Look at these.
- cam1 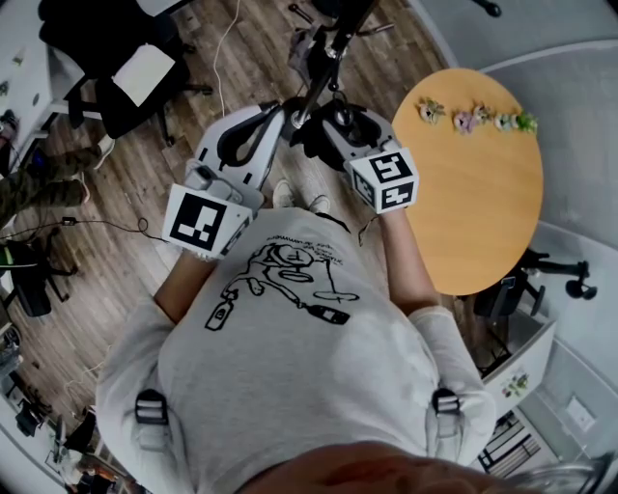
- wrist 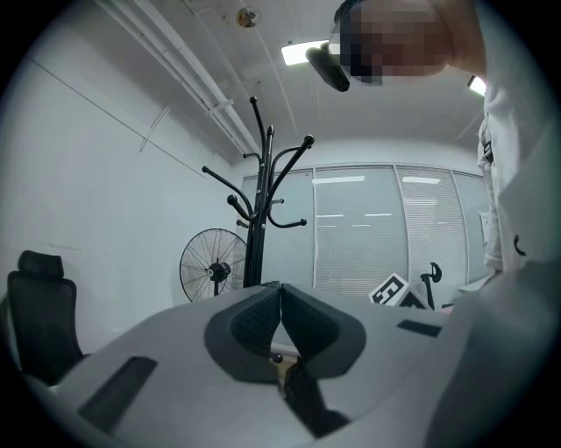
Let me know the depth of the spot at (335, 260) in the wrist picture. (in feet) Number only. 4.4
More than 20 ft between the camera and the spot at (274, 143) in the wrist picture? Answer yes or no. no
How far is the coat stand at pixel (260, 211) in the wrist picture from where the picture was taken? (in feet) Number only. 1.2
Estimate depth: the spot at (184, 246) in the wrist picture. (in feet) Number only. 4.2
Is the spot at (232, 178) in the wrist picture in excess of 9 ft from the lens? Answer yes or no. no
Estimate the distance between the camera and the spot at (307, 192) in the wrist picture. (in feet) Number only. 5.4
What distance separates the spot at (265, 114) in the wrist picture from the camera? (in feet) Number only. 6.3
